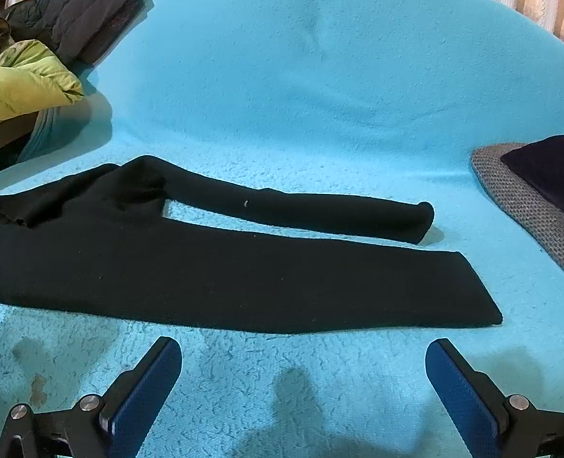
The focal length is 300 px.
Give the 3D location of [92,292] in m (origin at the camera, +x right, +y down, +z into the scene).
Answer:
(-0.145, 0.045, 0.187)

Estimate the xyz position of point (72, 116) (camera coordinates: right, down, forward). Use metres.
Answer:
(-0.549, -0.305, 0.588)

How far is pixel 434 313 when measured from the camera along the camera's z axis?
19.8 cm

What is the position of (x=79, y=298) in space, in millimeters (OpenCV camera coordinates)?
(-154, 48, 180)

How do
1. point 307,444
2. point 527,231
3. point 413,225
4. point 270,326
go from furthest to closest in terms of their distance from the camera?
1. point 527,231
2. point 413,225
3. point 270,326
4. point 307,444

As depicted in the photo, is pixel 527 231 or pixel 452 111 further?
pixel 452 111

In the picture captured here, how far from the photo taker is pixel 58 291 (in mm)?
180

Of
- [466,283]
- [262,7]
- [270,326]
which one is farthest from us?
[262,7]

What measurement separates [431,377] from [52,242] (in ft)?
1.008

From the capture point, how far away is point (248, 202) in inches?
11.54

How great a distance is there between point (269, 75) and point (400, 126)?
11.04 inches

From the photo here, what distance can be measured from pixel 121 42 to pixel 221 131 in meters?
0.361

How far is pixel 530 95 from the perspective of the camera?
452mm

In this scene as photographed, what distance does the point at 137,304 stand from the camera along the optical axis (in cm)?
18.7

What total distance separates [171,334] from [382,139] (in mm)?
528

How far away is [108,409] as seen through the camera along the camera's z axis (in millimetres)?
60

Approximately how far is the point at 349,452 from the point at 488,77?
27.62 inches

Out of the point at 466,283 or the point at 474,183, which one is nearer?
the point at 466,283

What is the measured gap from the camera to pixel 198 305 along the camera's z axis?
0.639 feet

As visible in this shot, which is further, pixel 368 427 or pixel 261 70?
pixel 261 70

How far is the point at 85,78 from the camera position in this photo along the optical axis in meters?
0.550

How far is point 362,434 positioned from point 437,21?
69.7cm

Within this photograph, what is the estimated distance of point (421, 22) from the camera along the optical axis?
45.1 cm
